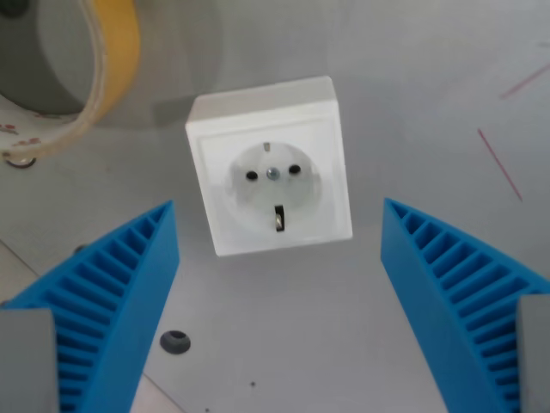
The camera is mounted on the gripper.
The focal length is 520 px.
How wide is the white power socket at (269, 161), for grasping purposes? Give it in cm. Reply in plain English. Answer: About 6.0 cm, judging by the image.
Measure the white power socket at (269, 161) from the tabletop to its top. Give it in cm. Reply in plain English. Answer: It's 4.9 cm tall.
